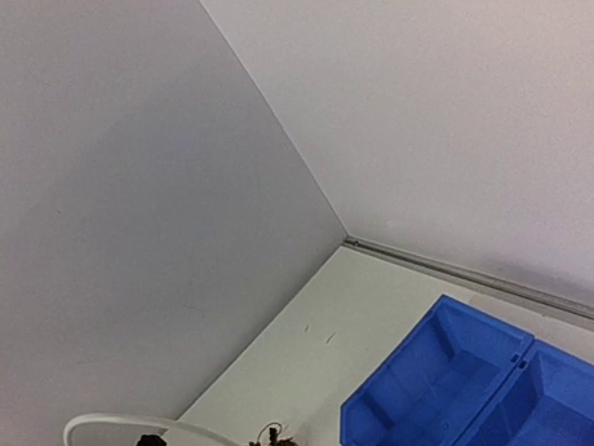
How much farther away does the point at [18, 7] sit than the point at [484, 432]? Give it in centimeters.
10.4 centimetres.
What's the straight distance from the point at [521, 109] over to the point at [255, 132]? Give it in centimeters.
49.8 centimetres.
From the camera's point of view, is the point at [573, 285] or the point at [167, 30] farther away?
The point at [167, 30].
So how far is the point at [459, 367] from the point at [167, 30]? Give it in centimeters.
70.6 centimetres.
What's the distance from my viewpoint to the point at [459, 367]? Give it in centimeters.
59.4 centimetres.
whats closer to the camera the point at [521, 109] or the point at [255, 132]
The point at [521, 109].
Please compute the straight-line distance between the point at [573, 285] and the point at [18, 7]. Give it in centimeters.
92.5 centimetres.
